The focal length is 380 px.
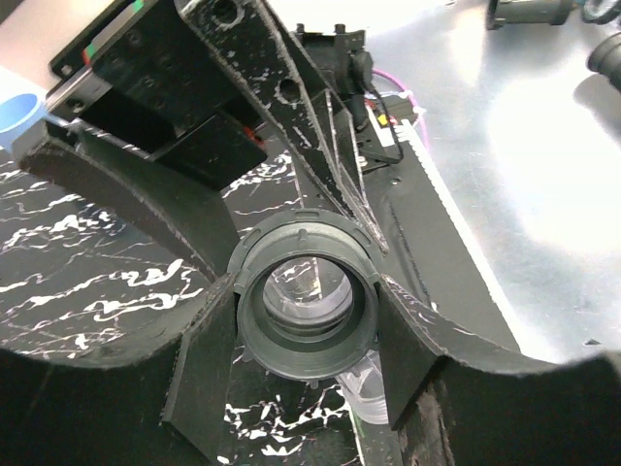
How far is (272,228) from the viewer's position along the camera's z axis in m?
0.152

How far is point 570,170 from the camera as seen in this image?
1.425 feet

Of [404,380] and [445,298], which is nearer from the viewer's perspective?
[404,380]

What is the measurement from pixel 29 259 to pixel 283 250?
550 millimetres

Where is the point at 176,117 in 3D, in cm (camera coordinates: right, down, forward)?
(-5.6, -4.9, 15.6)

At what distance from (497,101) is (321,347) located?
1.644ft

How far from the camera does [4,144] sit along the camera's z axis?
0.506 meters

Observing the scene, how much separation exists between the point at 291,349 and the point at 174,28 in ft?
0.408

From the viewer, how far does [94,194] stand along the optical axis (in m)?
0.149

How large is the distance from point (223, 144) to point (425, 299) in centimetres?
27.5

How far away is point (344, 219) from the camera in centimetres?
15.3

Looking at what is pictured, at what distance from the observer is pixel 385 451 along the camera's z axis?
0.319 m

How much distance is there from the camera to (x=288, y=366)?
0.487 ft

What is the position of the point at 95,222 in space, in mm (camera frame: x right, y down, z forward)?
(-312, -20, 542)

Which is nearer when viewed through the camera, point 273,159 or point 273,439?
point 273,439

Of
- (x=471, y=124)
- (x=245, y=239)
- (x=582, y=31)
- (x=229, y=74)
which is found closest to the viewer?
(x=229, y=74)

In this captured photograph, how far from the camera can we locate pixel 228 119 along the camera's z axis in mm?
172
